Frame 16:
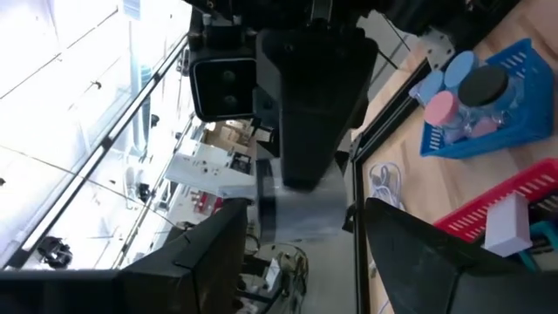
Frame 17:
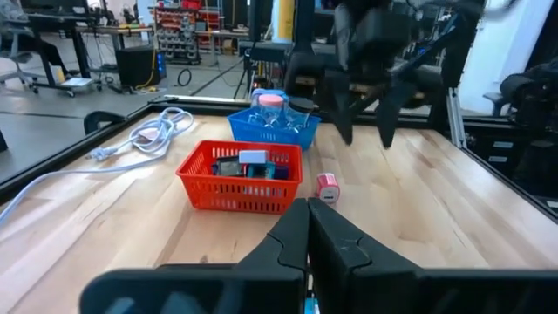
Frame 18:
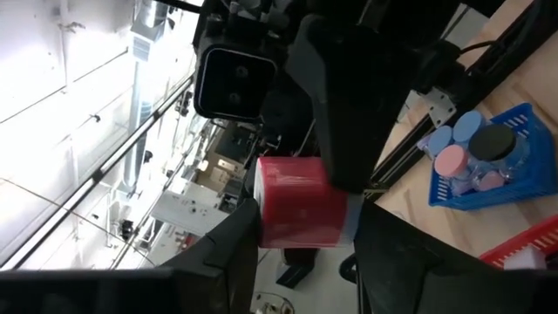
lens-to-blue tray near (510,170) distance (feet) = 1.1
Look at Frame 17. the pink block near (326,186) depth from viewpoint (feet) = 1.3
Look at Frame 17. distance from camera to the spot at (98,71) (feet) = 13.3
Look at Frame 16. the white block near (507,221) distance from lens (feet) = 0.9
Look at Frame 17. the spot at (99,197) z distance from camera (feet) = 1.3
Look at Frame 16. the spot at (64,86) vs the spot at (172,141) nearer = spot at (64,86)
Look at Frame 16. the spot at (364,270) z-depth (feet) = 1.8
